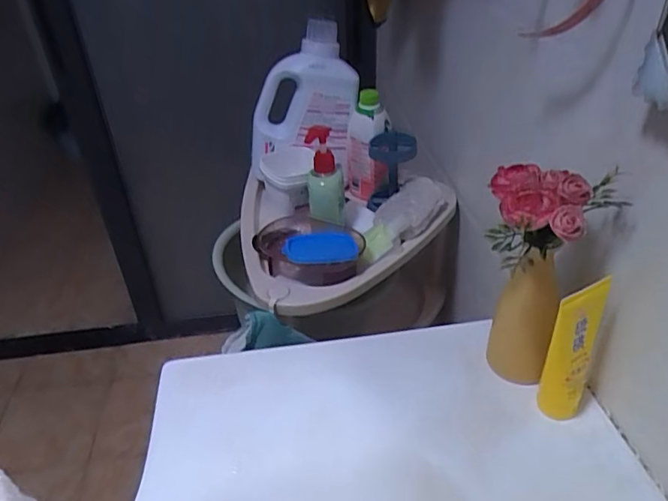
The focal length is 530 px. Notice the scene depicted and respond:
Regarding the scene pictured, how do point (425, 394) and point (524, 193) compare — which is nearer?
point (524, 193)

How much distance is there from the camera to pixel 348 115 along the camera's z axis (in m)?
0.918

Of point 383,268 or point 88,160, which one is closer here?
point 383,268

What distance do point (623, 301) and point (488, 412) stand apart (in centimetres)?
16.9

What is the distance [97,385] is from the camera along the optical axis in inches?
72.65

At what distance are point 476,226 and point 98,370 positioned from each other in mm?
1539

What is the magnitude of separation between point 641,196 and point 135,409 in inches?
67.47

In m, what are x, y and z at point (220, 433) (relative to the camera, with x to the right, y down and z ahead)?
(-0.120, 0.194, 0.558)

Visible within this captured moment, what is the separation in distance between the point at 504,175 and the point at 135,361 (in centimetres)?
170.8

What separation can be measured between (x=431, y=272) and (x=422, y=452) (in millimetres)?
545

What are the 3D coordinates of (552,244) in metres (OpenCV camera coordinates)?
(0.188, -0.005, 0.454)

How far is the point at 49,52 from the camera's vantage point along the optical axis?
1457mm

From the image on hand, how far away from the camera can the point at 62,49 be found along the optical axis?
1.469 m

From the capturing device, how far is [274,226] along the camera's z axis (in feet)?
2.662

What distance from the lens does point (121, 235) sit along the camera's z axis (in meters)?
1.820

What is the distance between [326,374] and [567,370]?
24.9 cm

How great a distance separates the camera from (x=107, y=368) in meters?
1.876

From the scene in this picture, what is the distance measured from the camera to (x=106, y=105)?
1535mm

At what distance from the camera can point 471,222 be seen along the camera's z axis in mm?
894

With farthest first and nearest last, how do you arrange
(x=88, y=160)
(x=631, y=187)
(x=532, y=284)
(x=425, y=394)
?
1. (x=88, y=160)
2. (x=425, y=394)
3. (x=532, y=284)
4. (x=631, y=187)

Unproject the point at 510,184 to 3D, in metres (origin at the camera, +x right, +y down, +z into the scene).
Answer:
(0.152, -0.057, 0.455)

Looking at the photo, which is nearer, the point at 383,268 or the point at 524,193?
the point at 524,193

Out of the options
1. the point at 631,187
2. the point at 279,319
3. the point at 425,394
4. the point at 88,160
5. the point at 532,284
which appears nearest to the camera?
the point at 631,187
